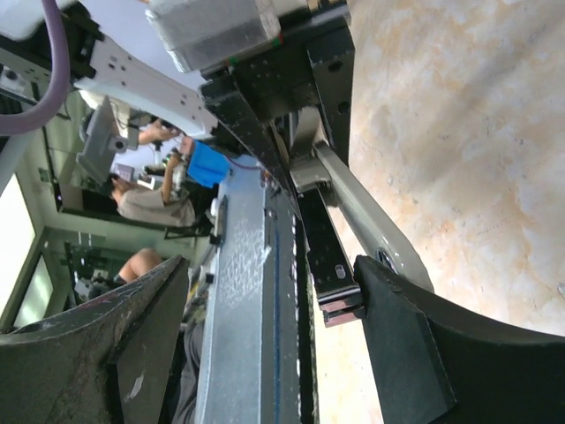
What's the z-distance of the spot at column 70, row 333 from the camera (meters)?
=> Around 0.067 m.
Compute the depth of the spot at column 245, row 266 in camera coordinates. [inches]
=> Around 27.0 in.
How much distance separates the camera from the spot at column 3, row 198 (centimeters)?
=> Around 427.1 cm.
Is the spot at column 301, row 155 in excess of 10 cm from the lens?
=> Yes.
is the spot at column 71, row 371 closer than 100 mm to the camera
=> Yes.
